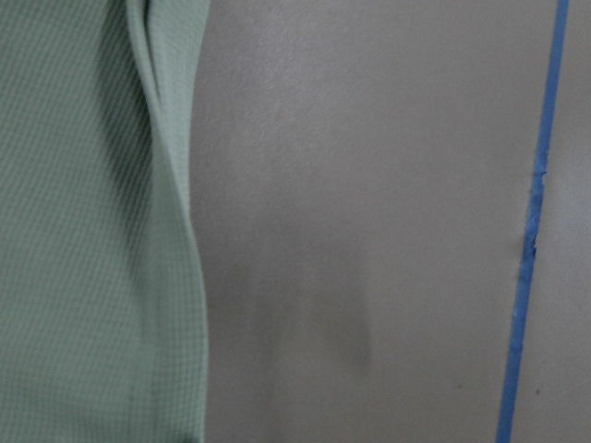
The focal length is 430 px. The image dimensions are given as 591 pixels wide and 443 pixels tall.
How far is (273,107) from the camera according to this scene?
0.197 metres

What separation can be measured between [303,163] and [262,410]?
111 mm

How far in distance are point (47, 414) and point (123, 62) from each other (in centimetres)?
13.7

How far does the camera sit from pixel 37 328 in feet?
0.508

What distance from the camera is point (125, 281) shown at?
16.8cm

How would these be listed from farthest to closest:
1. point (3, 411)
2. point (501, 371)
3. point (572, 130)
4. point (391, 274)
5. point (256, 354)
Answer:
point (572, 130) → point (501, 371) → point (391, 274) → point (256, 354) → point (3, 411)

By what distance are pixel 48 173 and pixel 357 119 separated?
0.140 meters

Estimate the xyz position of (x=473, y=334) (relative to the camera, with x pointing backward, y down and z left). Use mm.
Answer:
(-232, 62, -96)

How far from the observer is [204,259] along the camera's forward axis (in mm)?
178

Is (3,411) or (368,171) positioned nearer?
(3,411)

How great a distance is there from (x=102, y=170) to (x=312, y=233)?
0.307 ft

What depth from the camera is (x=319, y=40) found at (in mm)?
211

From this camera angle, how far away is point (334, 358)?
197mm

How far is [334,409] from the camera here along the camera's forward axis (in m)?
0.195

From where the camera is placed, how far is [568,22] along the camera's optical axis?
0.292m

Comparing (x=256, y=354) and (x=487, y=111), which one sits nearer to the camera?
(x=256, y=354)

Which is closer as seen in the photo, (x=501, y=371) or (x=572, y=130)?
(x=501, y=371)

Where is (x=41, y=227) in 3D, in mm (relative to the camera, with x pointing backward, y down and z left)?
(-158, 3, 95)

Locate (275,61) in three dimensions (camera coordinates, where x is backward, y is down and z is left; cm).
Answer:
(-20.0, -7.4, 1.0)

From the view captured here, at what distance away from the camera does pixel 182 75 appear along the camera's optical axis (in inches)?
7.14

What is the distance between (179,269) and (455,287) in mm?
145

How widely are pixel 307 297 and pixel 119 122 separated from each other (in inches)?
4.31

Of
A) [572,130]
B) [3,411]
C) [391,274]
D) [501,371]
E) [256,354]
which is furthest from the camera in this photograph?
[572,130]
